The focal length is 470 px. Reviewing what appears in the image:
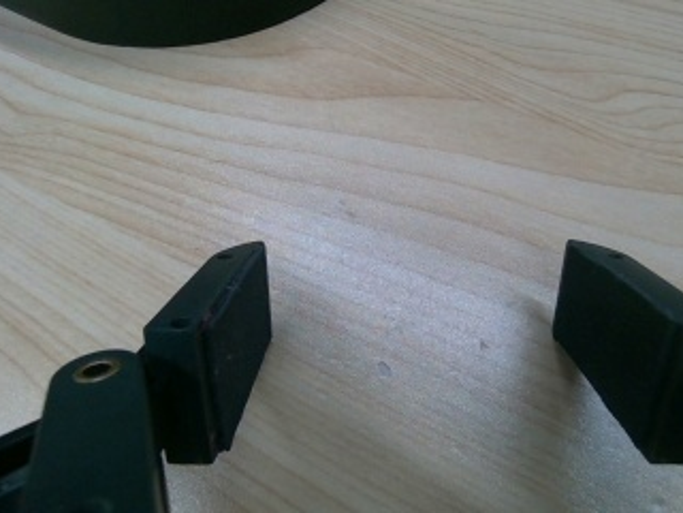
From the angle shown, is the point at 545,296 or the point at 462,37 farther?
the point at 462,37

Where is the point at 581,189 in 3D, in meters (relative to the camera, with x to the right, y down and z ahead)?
(0.064, -0.018, 0.119)

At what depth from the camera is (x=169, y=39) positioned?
154mm

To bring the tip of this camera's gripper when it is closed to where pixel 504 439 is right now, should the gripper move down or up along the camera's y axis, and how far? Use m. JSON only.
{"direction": "down", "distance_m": 0.031}

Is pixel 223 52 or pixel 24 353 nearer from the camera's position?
pixel 24 353

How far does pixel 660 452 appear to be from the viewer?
64 mm

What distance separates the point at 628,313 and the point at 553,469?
0.039m

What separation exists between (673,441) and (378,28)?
0.469 ft

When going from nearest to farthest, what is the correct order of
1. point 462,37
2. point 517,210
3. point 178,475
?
point 178,475
point 517,210
point 462,37

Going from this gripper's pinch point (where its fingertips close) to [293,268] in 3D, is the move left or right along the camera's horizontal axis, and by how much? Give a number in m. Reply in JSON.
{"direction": "left", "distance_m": 0.029}

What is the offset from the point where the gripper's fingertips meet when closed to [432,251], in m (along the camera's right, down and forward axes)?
(0.006, -0.008, 0.002)

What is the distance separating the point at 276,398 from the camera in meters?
0.100

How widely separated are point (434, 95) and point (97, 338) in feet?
0.367

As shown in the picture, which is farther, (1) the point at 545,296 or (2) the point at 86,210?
(2) the point at 86,210

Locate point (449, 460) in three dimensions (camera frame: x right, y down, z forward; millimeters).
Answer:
(22, 41, 91)

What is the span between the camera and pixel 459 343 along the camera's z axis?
4.03 inches

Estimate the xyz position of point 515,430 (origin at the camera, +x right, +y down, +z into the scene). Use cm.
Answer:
(3.6, 3.6, 9.3)

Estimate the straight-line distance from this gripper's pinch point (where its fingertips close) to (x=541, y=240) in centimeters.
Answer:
3.5

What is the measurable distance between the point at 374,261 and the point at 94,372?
0.066 meters

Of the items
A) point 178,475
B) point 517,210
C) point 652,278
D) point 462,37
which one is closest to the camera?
point 652,278

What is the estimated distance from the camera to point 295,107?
5.53 inches

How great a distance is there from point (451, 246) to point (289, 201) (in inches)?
1.73

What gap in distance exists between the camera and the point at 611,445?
90 mm

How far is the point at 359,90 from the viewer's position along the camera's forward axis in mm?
142

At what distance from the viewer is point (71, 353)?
0.108 metres

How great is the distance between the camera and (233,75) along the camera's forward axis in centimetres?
14.9

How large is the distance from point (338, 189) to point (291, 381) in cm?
5.2
